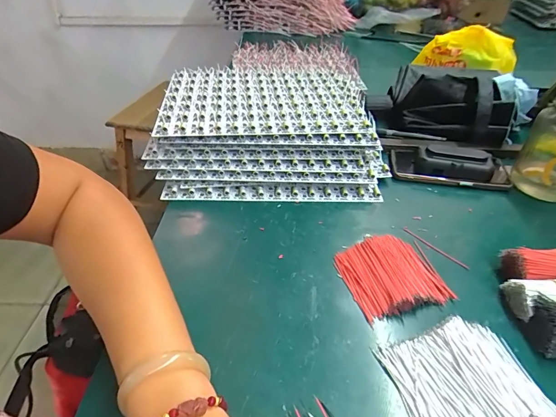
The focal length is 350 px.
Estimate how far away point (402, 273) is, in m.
0.357
